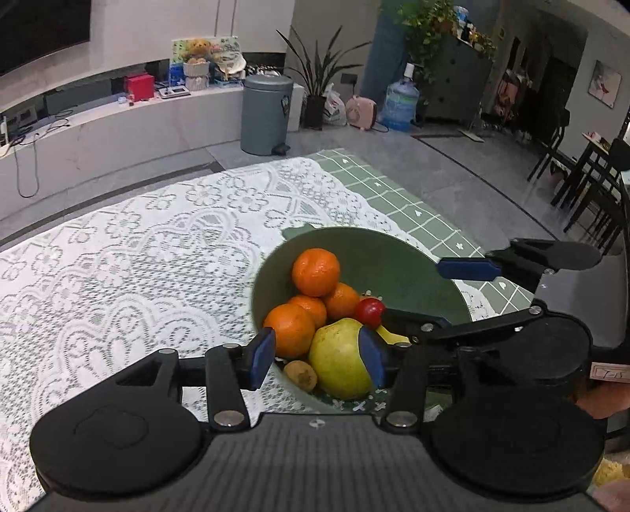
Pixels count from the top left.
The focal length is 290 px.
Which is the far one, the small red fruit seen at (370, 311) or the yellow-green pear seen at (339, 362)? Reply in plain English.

That's the small red fruit.

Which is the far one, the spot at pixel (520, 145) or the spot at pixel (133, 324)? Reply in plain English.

That's the spot at pixel (520, 145).

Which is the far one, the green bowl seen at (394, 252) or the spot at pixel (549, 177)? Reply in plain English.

That's the spot at pixel (549, 177).

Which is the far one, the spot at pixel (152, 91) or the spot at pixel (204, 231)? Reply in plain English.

That's the spot at pixel (152, 91).

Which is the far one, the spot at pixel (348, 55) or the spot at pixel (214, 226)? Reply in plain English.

That's the spot at pixel (348, 55).

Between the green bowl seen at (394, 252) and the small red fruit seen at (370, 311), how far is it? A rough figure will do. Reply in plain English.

Estimated: 3 in.

